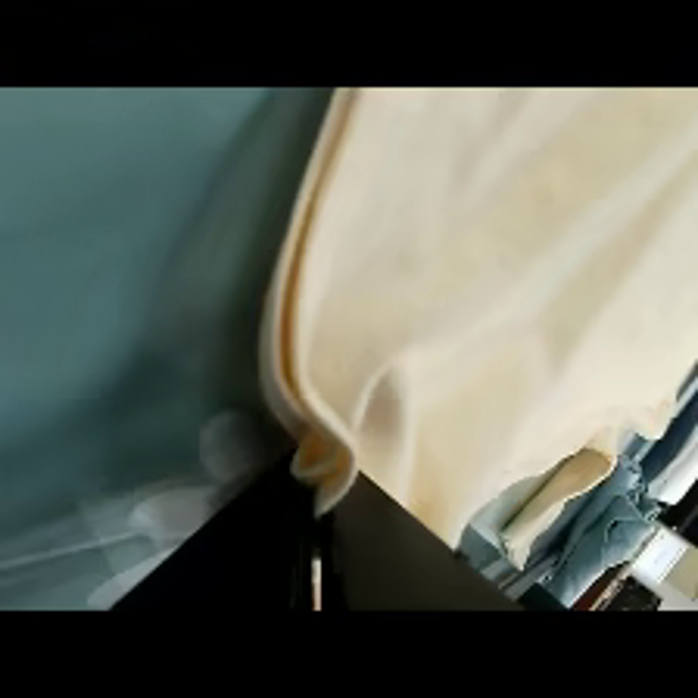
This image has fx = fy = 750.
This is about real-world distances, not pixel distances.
| the spot at pixel (x=45, y=521) / the spot at pixel (x=207, y=188) distance | 2.4 inches |
| the spot at pixel (x=207, y=188) range from camera | 4.3 inches |
| the spot at pixel (x=157, y=387)/the spot at pixel (x=154, y=123) closer to camera | the spot at pixel (x=154, y=123) |
| real distance the spot at pixel (x=157, y=387) to the spot at pixel (x=154, y=123) | 1.8 inches |
| the spot at pixel (x=151, y=300) camera depth | 4.5 inches |
| distance camera to the spot at pixel (x=191, y=253) | 4.5 inches |
| the spot at pixel (x=151, y=300) / the spot at pixel (x=191, y=253) distance | 0.4 inches |
